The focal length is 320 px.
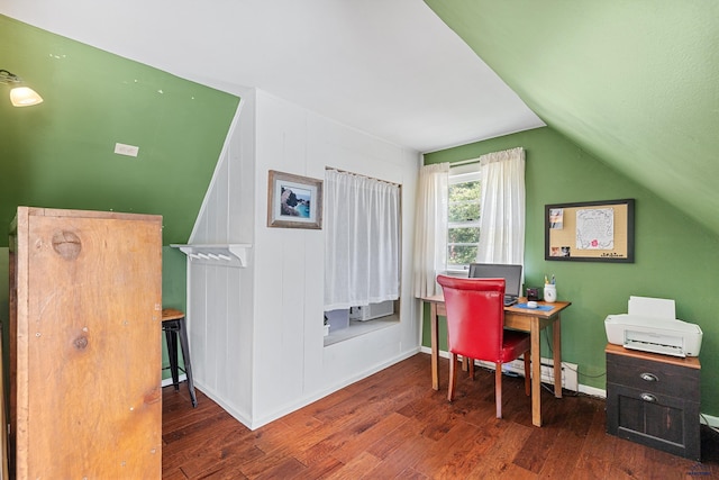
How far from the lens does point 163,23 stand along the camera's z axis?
5.16ft

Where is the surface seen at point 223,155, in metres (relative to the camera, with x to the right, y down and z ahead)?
(-1.11, -0.69, 2.64)

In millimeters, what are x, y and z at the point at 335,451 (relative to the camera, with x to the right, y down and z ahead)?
(-154, 1348, 2064)

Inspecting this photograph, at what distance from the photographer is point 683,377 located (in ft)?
6.51

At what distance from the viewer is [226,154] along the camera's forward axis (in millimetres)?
2613

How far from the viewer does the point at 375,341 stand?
10.8 feet

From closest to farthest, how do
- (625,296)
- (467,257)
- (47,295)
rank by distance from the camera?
(47,295), (625,296), (467,257)

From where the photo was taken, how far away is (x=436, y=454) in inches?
80.3

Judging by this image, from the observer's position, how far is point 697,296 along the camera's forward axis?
2.40 metres

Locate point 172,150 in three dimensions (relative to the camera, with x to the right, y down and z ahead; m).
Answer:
(-1.36, -0.65, 2.35)

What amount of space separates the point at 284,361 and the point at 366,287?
1124mm

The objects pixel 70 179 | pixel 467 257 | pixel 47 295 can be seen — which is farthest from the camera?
pixel 467 257

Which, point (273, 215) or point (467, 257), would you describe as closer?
point (273, 215)

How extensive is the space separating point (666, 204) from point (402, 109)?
218 centimetres

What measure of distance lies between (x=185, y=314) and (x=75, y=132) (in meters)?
1.83

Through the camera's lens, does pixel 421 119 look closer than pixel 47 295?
No

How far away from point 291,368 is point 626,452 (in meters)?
2.29

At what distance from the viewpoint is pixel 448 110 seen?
2.65m

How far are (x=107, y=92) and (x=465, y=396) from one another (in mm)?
3386

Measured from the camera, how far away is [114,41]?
171cm

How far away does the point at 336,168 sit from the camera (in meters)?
2.91

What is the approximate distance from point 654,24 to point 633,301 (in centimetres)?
266

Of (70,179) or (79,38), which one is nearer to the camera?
(79,38)
